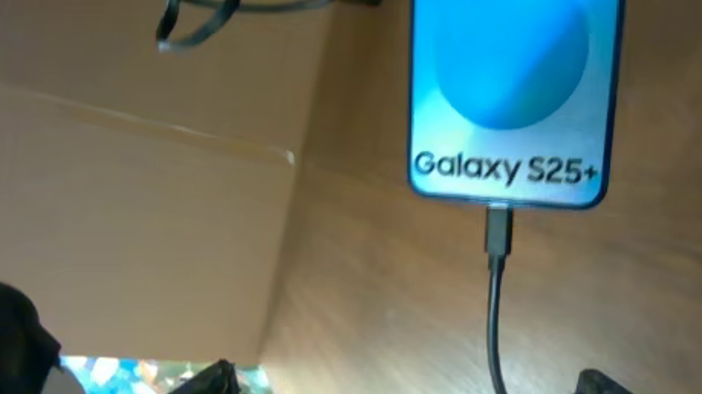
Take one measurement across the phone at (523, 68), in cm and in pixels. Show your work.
Real span ~ 7.2 cm
Edges: (411, 63), (616, 73)
Span in the image = sqrt((616 - 411)**2 + (73 - 63)**2) = 205 px
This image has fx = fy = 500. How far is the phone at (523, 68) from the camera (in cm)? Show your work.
Depth = focal length * real span / span in the image = 500 * 7.2 / 205 = 17.6 cm
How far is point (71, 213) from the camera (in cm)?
74.6
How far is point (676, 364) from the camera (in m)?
0.238
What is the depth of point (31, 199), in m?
0.722
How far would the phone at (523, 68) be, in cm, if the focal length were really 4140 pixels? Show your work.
Depth = focal length * real span / span in the image = 4140 * 7.2 / 205 = 145.4 cm
